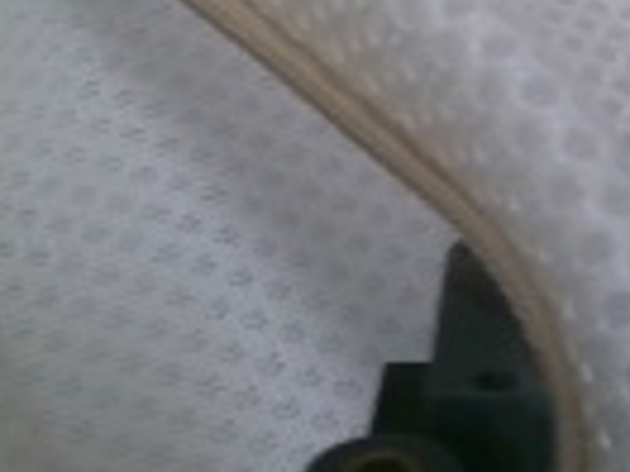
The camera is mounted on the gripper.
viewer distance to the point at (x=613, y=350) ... 2.9 inches
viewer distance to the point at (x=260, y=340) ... 3.9 inches
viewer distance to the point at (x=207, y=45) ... 4.4 inches
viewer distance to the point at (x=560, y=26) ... 4.6 inches
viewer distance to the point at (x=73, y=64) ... 4.6 inches
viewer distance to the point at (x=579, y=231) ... 3.0 inches
